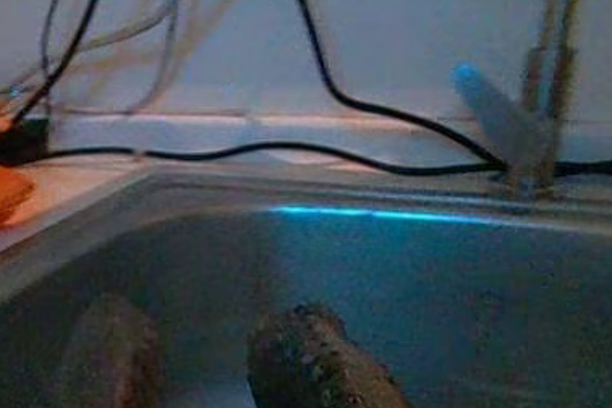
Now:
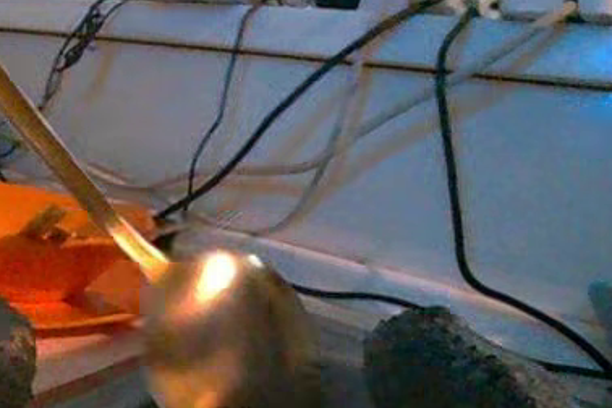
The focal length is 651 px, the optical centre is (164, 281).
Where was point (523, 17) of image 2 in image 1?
out of view
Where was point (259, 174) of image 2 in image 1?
[112, 41]
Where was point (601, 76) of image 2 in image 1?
out of view
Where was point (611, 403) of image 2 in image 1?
[497, 189]
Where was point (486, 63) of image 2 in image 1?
out of view
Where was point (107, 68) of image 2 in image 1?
out of view
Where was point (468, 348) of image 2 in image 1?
on the gripper
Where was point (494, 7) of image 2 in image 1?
out of view
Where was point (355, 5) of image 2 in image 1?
out of view
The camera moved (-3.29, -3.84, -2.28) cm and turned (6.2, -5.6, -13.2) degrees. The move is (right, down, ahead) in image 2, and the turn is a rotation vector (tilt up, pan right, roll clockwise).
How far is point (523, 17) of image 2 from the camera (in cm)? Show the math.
In image 1: out of view, so can't triangulate
Depth by eye ~ 41.6 cm
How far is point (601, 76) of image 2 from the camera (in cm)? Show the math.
In image 1: out of view, so can't triangulate
Depth by eye ~ 40.8 cm
